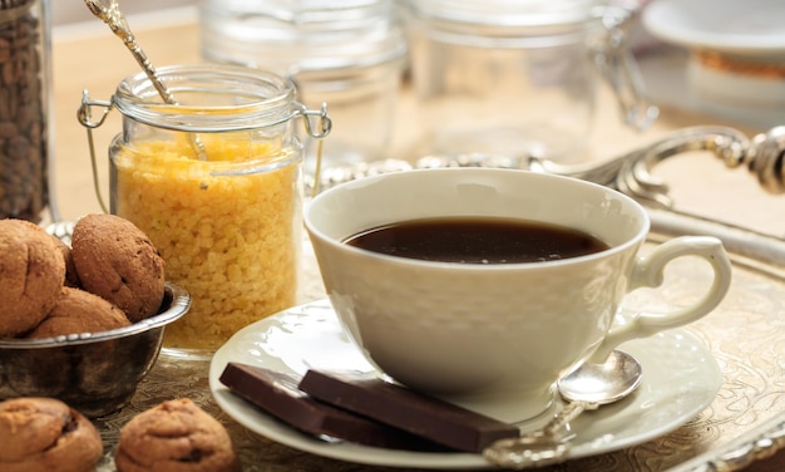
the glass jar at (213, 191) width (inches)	2.4
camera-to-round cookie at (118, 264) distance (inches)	21.5
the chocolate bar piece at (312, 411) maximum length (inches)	2.5
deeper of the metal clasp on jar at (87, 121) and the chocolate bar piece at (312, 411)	metal clasp on jar
